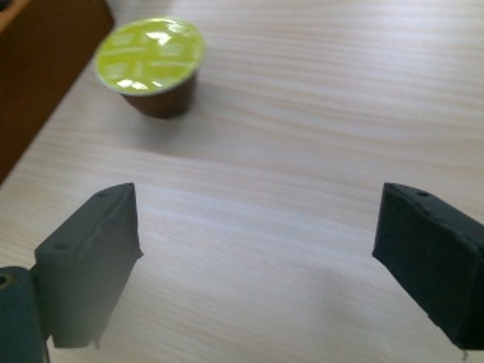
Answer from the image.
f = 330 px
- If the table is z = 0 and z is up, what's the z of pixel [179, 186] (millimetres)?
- 0 millimetres.
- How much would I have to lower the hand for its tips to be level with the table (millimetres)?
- 41 millimetres.
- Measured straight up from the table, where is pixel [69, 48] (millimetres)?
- 17 millimetres.
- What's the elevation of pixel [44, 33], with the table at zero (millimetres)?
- 34 millimetres.
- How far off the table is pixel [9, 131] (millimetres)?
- 16 millimetres.
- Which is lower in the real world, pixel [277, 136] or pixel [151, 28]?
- Pixel [277, 136].
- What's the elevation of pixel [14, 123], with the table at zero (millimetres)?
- 16 millimetres.
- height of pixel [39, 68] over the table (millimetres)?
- 24 millimetres.
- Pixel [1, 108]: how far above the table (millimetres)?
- 27 millimetres.
